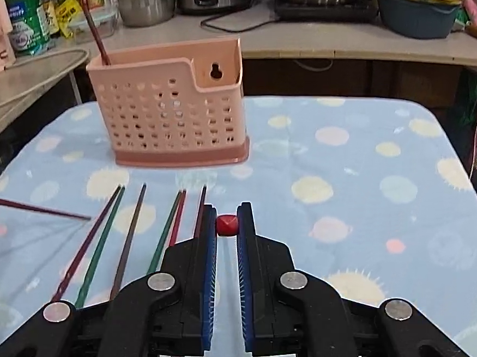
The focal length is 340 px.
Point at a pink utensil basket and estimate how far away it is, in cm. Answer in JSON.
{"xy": [169, 102], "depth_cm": 39.1}
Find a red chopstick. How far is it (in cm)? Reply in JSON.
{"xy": [78, 257], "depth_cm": 31.6}
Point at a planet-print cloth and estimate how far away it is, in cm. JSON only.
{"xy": [363, 185], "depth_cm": 36.6}
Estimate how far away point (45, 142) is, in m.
0.527
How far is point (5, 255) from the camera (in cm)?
32.0
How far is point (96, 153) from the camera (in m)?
0.483
